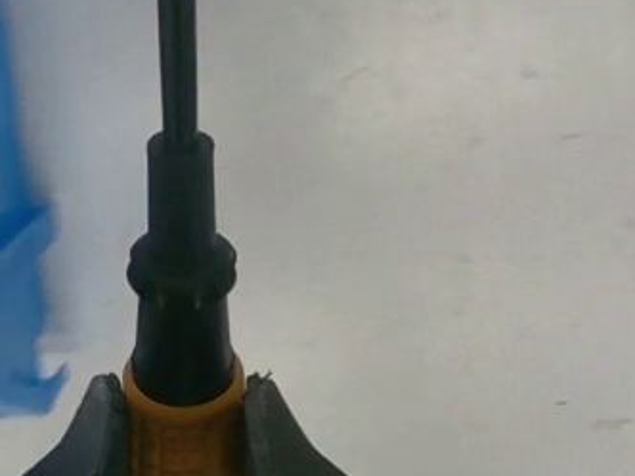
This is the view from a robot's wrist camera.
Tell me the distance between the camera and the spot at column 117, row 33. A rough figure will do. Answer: Its depth is about 33 cm.
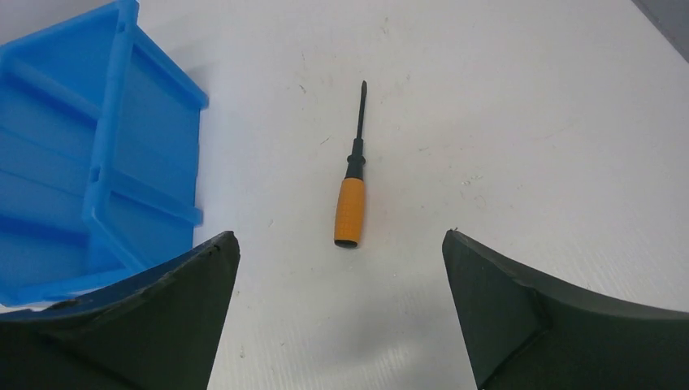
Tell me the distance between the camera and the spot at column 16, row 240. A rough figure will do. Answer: Its depth is about 30 cm.
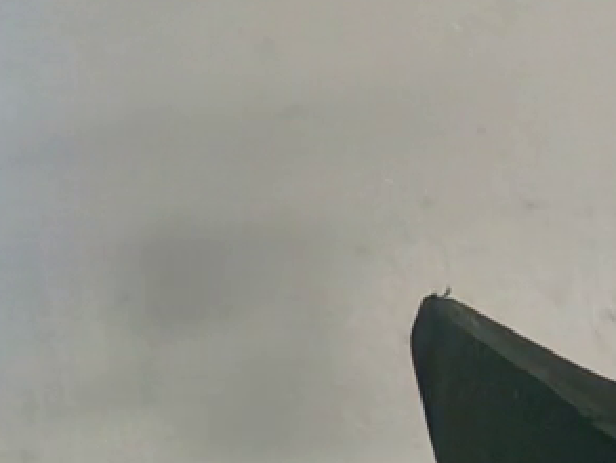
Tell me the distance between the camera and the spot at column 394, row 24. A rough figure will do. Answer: Its depth is about 34 cm.
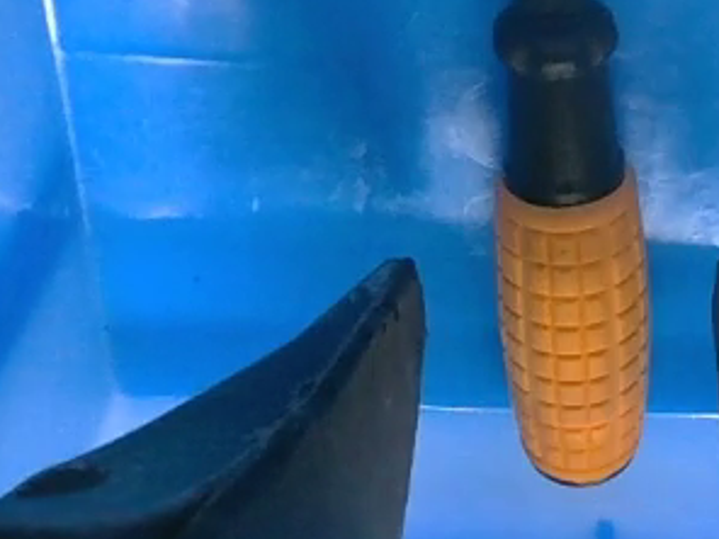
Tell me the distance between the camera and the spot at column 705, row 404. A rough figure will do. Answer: Its depth is about 18 cm.
